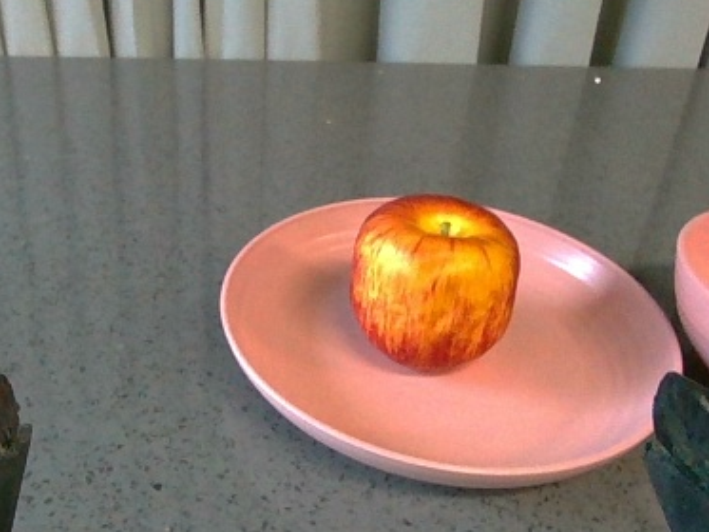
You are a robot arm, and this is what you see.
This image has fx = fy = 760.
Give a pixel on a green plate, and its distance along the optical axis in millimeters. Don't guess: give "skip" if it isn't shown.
skip
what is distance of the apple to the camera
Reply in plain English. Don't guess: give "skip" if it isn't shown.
The depth is 302 millimeters.
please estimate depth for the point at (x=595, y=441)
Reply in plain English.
Looks like 306 millimeters.
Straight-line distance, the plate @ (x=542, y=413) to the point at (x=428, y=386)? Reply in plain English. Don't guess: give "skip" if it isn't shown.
Roughly 46 millimeters in a straight line.
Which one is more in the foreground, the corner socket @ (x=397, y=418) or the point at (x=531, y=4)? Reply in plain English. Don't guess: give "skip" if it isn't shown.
skip
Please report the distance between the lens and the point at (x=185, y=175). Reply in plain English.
Looks like 493 millimeters.
